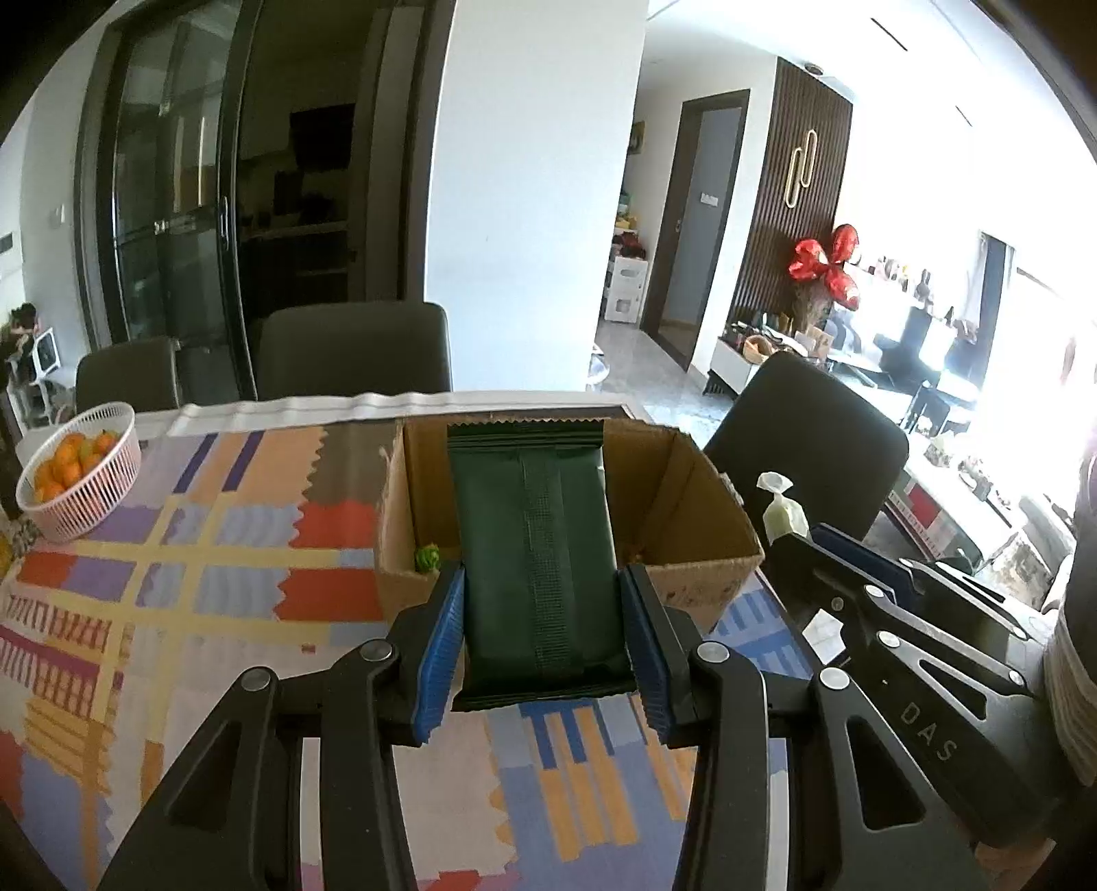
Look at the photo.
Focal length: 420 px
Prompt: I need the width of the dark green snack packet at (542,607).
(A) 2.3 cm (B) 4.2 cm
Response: (B)

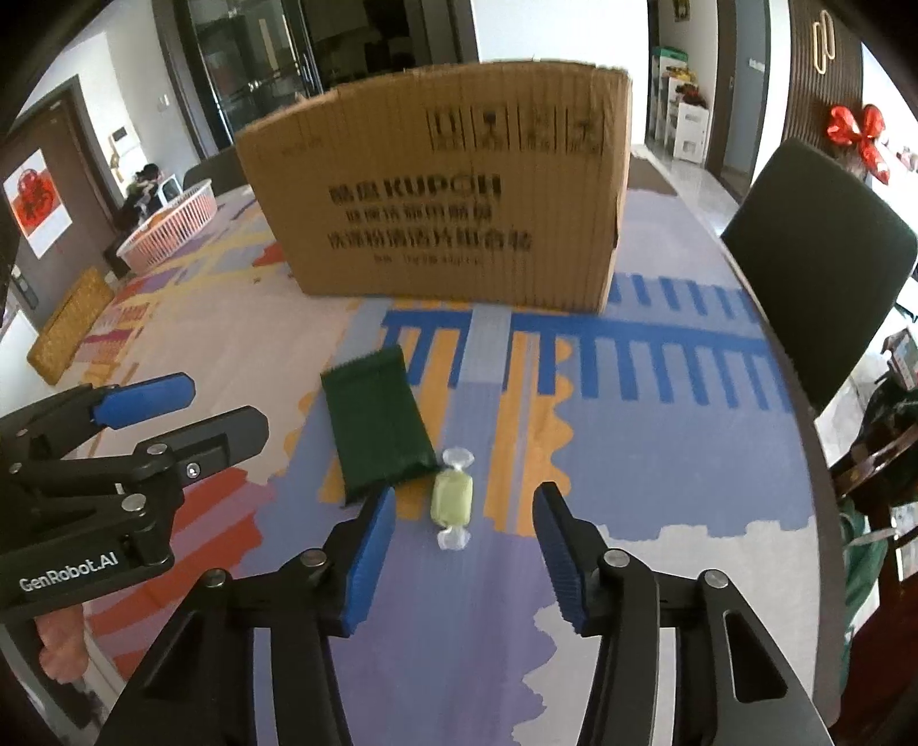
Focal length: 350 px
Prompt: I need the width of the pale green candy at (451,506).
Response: 1.7 cm.

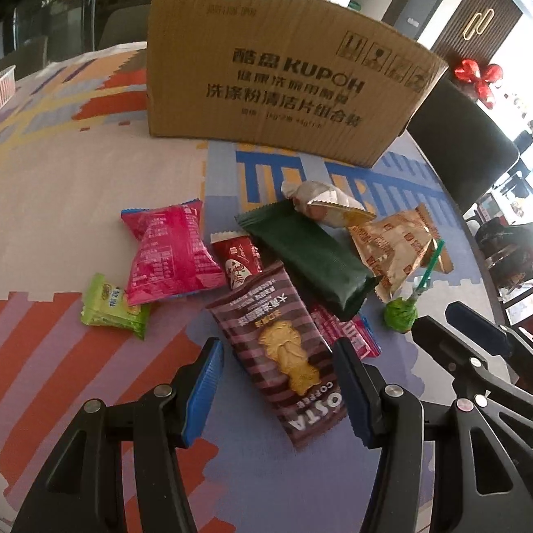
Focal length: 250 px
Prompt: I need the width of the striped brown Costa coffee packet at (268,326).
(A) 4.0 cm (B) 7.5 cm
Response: (A)

